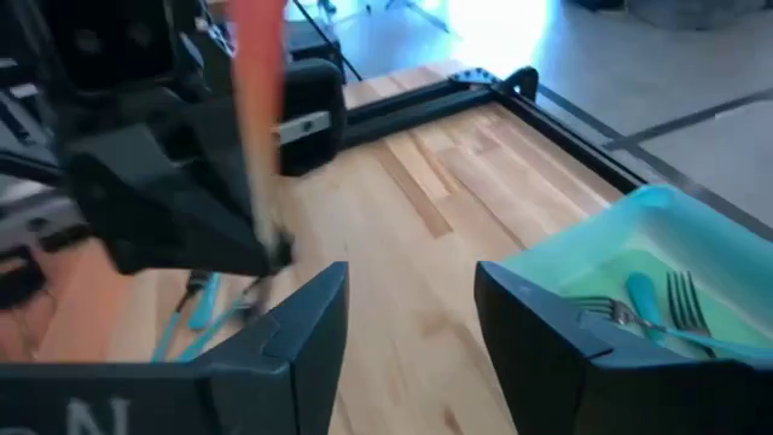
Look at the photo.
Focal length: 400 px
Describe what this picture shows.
A dark gripper is held over a wooden table, with a teal bin containing forks on the right and blurry black robot equipment on the left.

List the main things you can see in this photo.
Gripper fingers, wooden table, teal bin, forks, robot parts, black metal frame

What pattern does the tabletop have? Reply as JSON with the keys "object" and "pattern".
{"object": "tabletop", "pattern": "wood grain in joined strips"}

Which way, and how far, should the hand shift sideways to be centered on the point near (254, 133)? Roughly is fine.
4 cm left

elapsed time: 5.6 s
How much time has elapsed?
5.6 s

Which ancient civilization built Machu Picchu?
Machu Picchu was built by the Inca.

